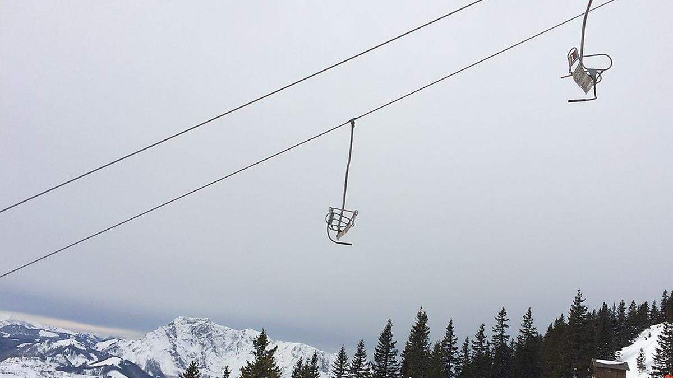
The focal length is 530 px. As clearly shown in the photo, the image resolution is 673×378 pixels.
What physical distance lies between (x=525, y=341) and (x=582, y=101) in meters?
73.1

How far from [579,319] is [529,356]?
10.7 m

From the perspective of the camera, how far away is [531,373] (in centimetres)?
7100

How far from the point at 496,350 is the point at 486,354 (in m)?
2.28

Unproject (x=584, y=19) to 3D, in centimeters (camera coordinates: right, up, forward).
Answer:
(315, 215, 678)

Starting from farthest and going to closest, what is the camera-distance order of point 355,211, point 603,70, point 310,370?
point 310,370 → point 355,211 → point 603,70

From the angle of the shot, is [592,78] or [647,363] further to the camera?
[647,363]

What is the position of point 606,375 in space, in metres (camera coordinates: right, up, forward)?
(26.22, -18.13, 51.81)

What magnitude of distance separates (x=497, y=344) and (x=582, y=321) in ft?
55.2

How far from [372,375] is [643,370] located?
42239 millimetres

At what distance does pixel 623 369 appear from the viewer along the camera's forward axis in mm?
51469

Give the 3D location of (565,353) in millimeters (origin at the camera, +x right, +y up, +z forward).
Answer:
(26072, -18746, 60875)

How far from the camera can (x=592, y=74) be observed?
6.73m

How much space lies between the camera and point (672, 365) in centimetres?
5503

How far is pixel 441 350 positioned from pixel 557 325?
20.5 metres

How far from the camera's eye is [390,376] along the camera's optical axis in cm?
6203

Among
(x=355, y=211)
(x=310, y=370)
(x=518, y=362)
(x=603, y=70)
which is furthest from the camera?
(x=518, y=362)

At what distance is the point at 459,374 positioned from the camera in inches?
2876

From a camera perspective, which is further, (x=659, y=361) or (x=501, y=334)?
(x=501, y=334)

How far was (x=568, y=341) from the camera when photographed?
6128 cm

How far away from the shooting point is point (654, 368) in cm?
6631

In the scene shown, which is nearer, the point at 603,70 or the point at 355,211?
the point at 603,70

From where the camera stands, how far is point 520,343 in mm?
72375
